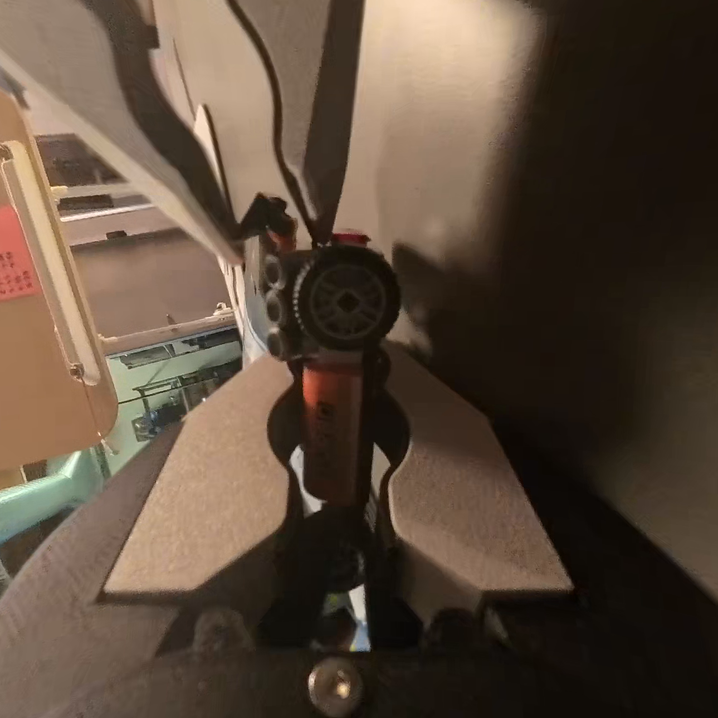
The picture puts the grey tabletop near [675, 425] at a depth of 66 millimetres.
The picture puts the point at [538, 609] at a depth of 61 millimetres.
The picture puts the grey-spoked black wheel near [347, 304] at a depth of 86 millimetres.
